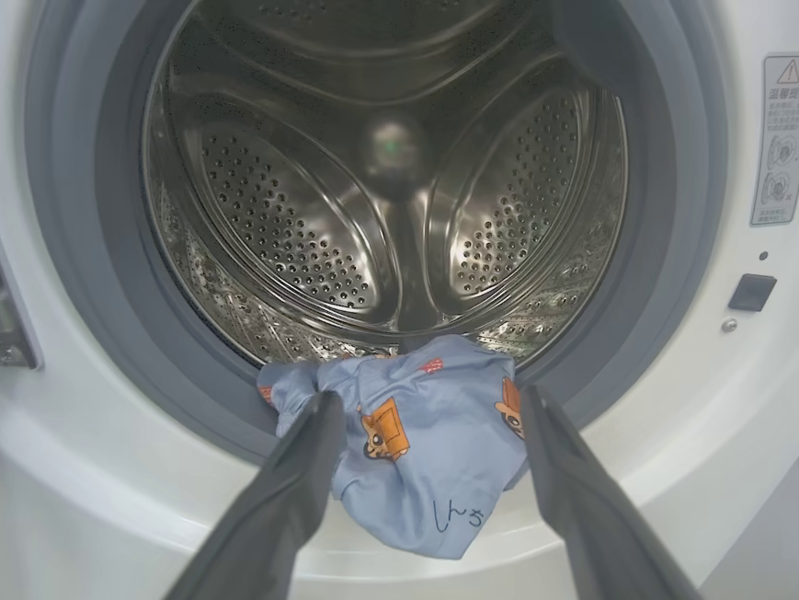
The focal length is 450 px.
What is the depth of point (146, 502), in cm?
28.5
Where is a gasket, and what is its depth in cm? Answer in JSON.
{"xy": [664, 230], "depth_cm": 24.2}
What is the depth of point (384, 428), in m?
0.264
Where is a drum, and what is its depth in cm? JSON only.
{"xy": [388, 183], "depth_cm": 54.6}
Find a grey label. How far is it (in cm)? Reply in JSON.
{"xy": [782, 139], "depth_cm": 21.6}
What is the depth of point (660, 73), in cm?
19.4
